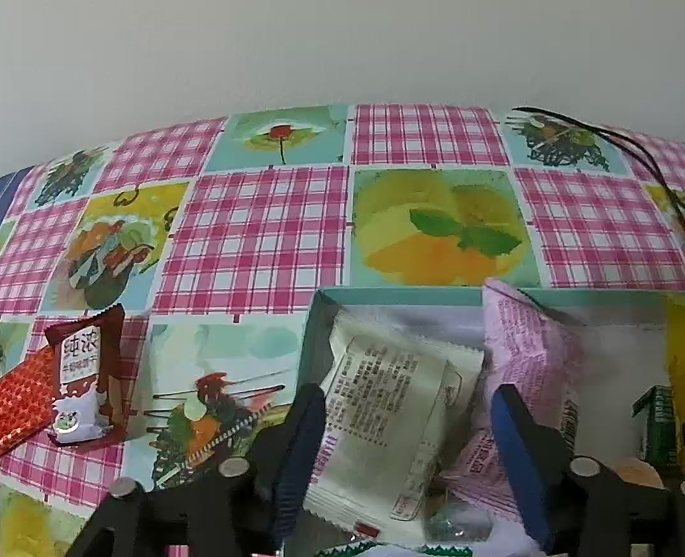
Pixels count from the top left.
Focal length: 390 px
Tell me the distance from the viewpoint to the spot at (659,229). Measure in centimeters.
22
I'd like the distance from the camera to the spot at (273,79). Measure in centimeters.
33
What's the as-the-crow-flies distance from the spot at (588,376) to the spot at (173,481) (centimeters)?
22
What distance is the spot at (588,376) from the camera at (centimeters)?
17
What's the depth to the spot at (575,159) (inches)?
11
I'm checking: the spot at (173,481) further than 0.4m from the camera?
no
